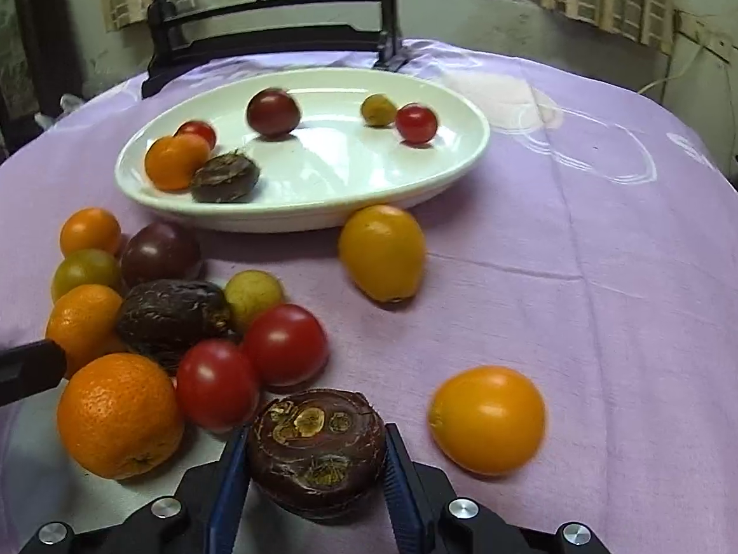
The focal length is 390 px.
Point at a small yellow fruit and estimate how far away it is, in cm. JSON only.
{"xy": [382, 245], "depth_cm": 15.3}
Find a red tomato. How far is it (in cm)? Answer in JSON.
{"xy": [283, 342], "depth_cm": 13.5}
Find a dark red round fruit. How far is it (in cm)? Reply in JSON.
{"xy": [273, 112], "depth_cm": 24.9}
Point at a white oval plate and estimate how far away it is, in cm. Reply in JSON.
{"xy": [337, 165], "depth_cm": 24.0}
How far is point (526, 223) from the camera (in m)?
0.196
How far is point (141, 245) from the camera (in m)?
0.167
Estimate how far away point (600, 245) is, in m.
0.180
